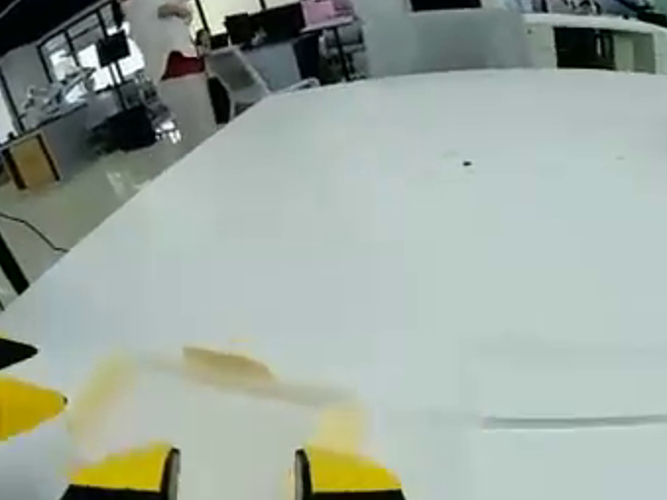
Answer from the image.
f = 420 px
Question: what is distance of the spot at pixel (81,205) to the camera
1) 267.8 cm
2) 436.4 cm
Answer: 1)

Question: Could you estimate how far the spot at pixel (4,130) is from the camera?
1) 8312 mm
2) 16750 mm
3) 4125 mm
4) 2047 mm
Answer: 3)

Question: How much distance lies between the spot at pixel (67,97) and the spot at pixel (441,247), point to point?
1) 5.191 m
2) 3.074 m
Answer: 1)

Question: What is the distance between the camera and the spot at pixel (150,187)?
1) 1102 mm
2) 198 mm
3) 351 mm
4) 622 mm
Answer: 4)

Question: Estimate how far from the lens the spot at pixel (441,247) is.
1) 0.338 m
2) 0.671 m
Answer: 1)

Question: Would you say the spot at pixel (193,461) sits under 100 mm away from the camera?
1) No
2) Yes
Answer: 1)

